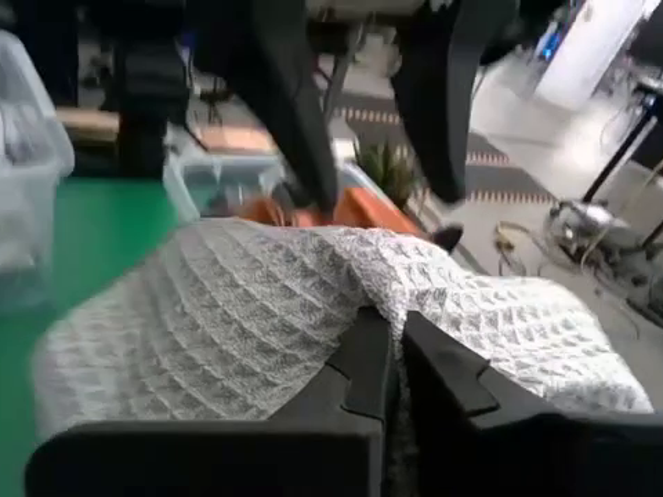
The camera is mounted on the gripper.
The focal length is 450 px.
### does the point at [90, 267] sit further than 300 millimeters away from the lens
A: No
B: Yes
B

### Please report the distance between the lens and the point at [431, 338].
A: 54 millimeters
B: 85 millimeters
B

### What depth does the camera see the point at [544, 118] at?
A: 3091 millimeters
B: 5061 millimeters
B

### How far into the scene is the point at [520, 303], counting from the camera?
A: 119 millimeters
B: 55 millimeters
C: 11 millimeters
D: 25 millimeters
A

